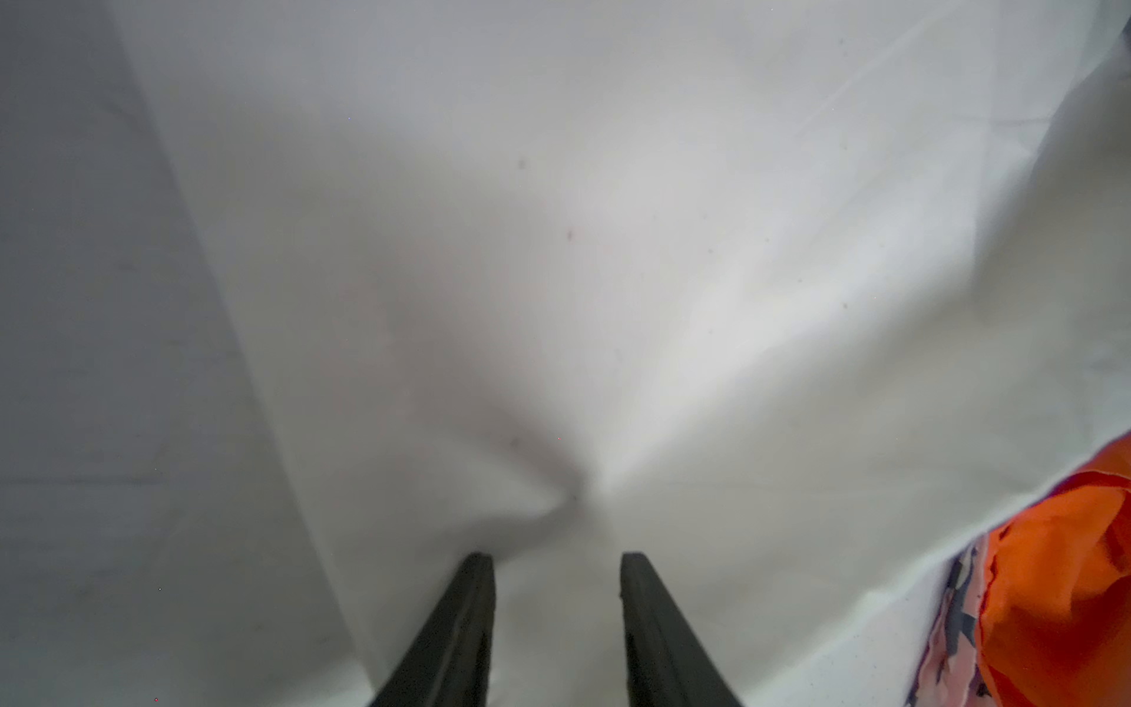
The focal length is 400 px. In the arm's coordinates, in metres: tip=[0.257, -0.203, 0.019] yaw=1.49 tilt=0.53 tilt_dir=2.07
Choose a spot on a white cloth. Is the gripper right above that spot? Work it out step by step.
White cloth: pixel (642, 283)
Spot straight below the gripper: (544, 546)
Gap right in the picture ≈ 0.026 m
Gap up in the picture ≈ 0.063 m
Picture right, in the arm's axes = (cos(yaw), sin(yaw)) = (cos(1.49), sin(1.49)) = (0.081, 0.997)
Picture up, in the arm's axes = (-sin(yaw), cos(yaw)) = (-0.997, 0.081)
Move = gap right × picture right + gap up × picture up = 0.026 × (0.081, 0.997) + 0.063 × (-0.997, 0.081) = (-0.061, 0.031) m
Target = tip + move = (0.257, -0.203) + (-0.061, 0.031) = (0.196, -0.172) m
Length of the move = √((-0.061)² + 0.031²) = 0.068 m
Lined up (within 0.02 m)? 0.068 ≥ 0.02, so no
